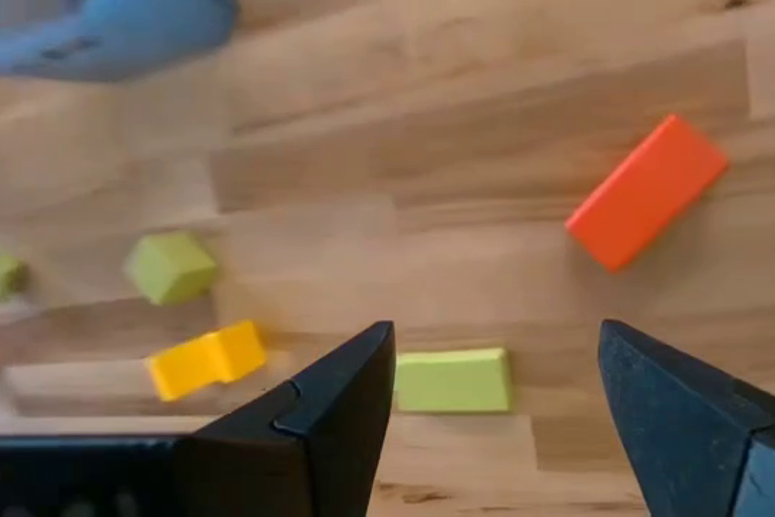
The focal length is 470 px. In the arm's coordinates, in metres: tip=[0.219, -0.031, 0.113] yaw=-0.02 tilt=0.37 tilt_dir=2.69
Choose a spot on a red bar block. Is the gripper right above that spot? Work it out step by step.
Red bar block: pixel (668, 171)
Spot straight below the gripper: (567, 246)
Offset right in the picture ≈ 0.040 m
Offset up in the picture ≈ 0.038 m
Picture right, in the arm's axes = (cos(yaw), sin(yaw)) = (cos(-0.02), sin(-0.02)) = (1.000, -0.020)
Picture up, in the arm's axes = (-sin(yaw), cos(yaw)) = (0.020, 1.000)
Move = offset right × picture right + offset up × picture up = 0.040 × (1.000, -0.020) + 0.038 × (0.020, 1.000) = (0.041, 0.037) m
Goal = tip + move = (0.219, -0.031) + (0.041, 0.037) = (0.260, 0.006) m
Length of the move = √(0.041² + 0.037²) = 0.055 m
Lined up (within 0.02 m)? 0.055 ≥ 0.02, so no
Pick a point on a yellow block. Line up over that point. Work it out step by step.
Yellow block: pixel (217, 358)
Spot straight below the gripper: (567, 246)
Offset right in the picture ≈ -0.192 m
Offset up in the picture ≈ -0.073 m
Picture right, in the arm's axes = (cos(yaw), sin(yaw)) = (cos(-0.02), sin(-0.02)) = (1.000, -0.020)
Picture up, in the arm's axes = (-sin(yaw), cos(yaw)) = (0.020, 1.000)
Move = offset right × picture right + offset up × picture up = -0.192 × (1.000, -0.020) + (-0.073) × (0.020, 1.000) = (-0.193, -0.069) m
Goal = tip + move = (0.219, -0.031) + (-0.193, -0.069) = (0.026, -0.100) m
Length of the move = √((-0.193)² + (-0.069)²) = 0.205 m
Lined up already (within 0.02 m)? 0.205 ≥ 0.02, so no
